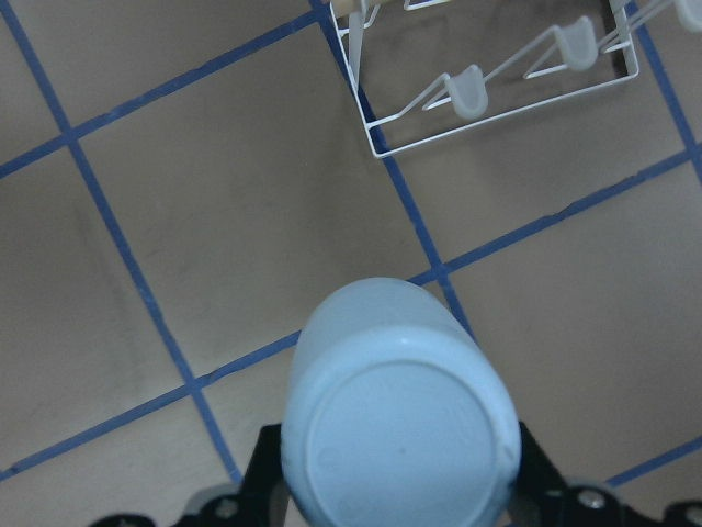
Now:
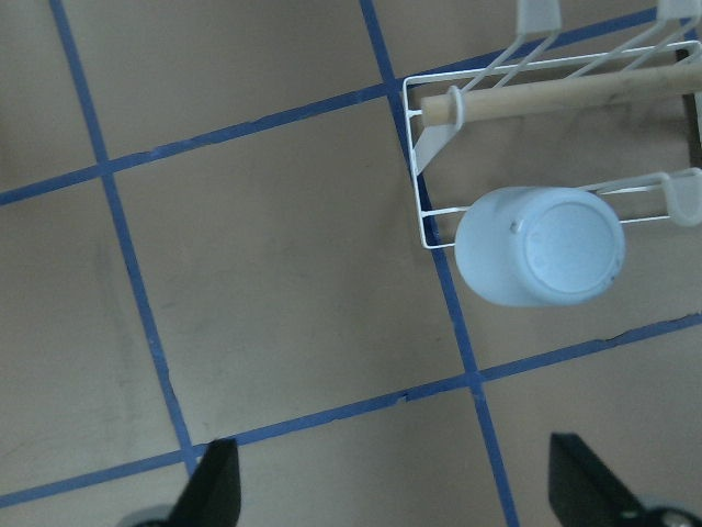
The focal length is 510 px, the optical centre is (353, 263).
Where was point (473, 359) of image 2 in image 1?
[436, 254]
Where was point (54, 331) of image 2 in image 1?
[50, 295]
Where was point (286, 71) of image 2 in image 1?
[219, 17]
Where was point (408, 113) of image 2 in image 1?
[339, 33]
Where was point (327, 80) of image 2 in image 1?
[258, 18]
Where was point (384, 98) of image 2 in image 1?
[316, 24]
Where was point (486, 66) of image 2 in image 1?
out of view
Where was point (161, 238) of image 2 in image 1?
[132, 193]
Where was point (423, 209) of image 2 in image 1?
[368, 121]
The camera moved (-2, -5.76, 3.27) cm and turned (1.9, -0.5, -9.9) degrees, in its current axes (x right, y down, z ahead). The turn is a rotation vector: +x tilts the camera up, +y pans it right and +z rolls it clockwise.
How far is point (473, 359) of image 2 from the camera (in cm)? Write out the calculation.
In image 1: (436, 254)
Lens distortion: small
With the camera's turn undone = (436, 254) rotated by (-1.9, 0.5, 9.9) degrees = (439, 286)
Disparity in y = 286 - 359 = -73 px
Pixels from centre = 286 - 263 = 23 px
Depth = (focal length * move down - pixels from centre * move ahead) / disparity = (510 * (-5.76) - 23 * 3.27) / (-73) = (-2937.6 - 75.21) / (-73) = -3012.81 / (-73) = 41.3 cm
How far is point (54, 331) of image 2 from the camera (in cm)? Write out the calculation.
In image 1: (50, 295)
Lens distortion: small
With the camera's turn undone = (50, 295) rotated by (-1.9, 0.5, 9.9) degrees = (53, 260)
Disparity in y = 260 - 331 = -71 px
Pixels from centre = 260 - 263 = -3 px
Depth = (focal length * move down - pixels from centre * move ahead) / disparity = (510 * (-5.76) - (-3) * 3.27) / (-71) = (-2937.6 - (-9.81)) / (-71) = -2927.79 / (-71) = 41.2 cm
